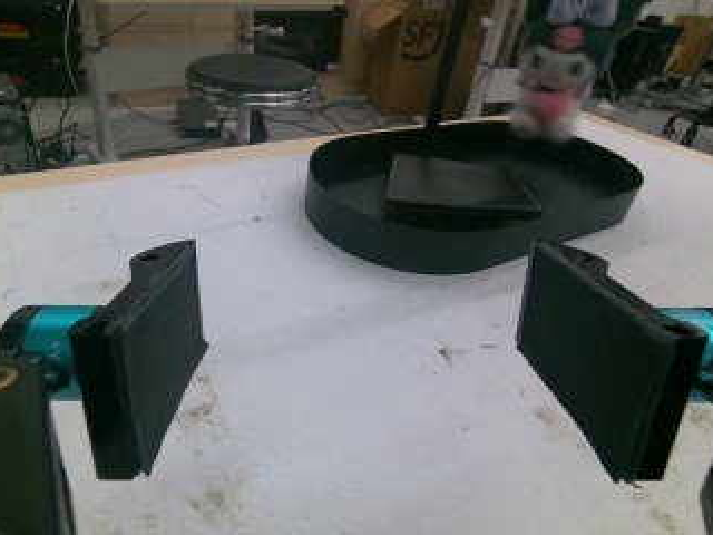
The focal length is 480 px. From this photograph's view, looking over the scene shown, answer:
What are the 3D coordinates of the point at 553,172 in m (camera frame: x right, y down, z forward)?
(0.184, -0.089, 0.469)

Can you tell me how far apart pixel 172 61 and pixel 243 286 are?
161.0 cm

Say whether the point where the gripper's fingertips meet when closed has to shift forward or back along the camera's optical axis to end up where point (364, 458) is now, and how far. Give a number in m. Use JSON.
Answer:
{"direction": "forward", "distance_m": 0.071}

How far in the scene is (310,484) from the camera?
17.1cm

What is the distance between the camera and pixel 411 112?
2668mm

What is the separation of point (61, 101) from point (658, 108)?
3916 millimetres

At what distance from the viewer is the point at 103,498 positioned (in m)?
0.154

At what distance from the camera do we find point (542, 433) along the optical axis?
0.208 metres

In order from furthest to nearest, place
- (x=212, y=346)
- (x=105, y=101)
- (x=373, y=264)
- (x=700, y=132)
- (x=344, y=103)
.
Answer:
(x=700, y=132)
(x=344, y=103)
(x=105, y=101)
(x=373, y=264)
(x=212, y=346)

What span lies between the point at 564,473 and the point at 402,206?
0.571 feet

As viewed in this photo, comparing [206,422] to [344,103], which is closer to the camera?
[206,422]

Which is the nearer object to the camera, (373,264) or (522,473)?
(522,473)

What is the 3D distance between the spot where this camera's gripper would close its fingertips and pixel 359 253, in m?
0.184

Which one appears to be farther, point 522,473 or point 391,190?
point 391,190

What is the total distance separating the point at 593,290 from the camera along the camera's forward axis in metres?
0.086

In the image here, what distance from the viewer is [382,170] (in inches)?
15.94

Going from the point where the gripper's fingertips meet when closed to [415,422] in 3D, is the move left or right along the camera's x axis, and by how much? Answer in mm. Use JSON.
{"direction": "right", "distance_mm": 23}

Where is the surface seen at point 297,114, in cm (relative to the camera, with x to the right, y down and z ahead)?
(-30.9, -79.3, 248.3)

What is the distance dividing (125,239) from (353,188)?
0.565 ft

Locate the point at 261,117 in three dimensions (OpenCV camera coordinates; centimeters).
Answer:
(-22.1, -34.9, 110.3)

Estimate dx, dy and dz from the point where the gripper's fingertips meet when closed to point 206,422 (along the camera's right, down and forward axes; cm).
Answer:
(-6.0, 5.5, 7.2)

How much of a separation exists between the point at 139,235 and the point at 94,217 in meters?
0.038

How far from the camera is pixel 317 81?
3.727 feet

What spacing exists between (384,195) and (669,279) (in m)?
0.200

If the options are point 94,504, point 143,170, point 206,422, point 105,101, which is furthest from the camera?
point 105,101

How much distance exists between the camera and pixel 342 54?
267.9cm

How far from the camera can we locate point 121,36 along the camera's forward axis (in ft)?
5.403
